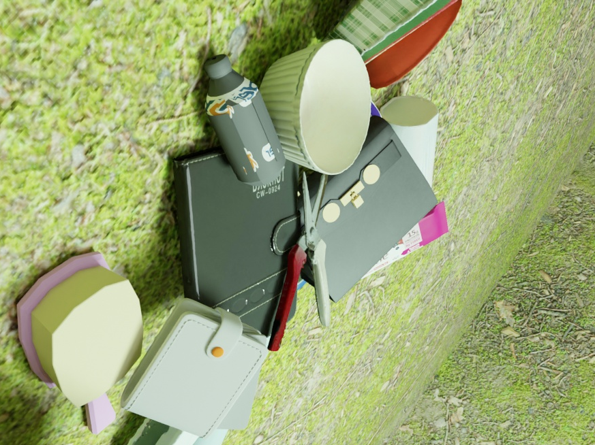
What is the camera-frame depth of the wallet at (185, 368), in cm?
55.2
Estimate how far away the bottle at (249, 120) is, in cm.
51.0
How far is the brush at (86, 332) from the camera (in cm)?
53.8
